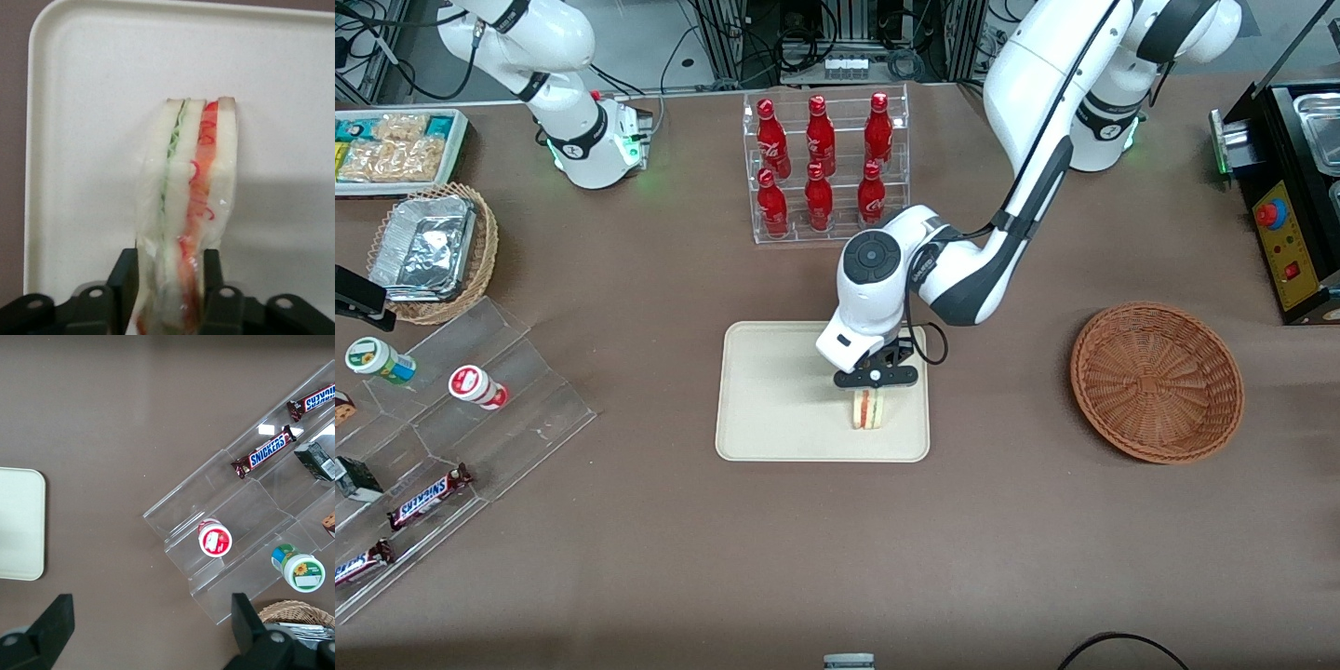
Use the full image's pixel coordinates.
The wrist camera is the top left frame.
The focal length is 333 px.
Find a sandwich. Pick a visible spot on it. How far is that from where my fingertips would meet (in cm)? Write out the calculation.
Where the fingertips would meet: pixel (171, 266), depth ≈ 16.3 cm
Sandwich: pixel (190, 176), depth ≈ 15.7 cm
Ahead = object depth − fingertip depth = 15.7 − 16.3 = -0.6 cm
Right of the fingertips ≈ 0.9 cm
Down from the fingertips ≈ -4.5 cm
Straight-line distance = √(ahead² + right² + down²) = √((-0.6)² + 0.9² + (-4.5)²) = 4.6 cm
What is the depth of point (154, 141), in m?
0.17
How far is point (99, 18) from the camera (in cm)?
21.4
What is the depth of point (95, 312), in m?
0.11
